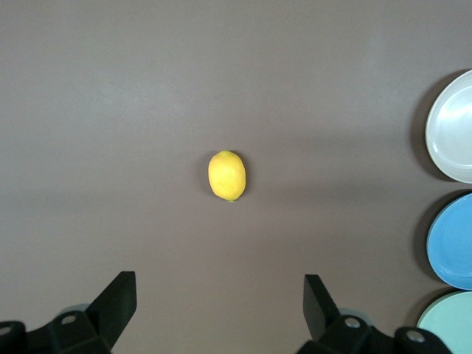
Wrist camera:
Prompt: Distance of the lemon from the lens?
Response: 46.0 centimeters.

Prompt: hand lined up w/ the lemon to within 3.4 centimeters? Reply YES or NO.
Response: NO.

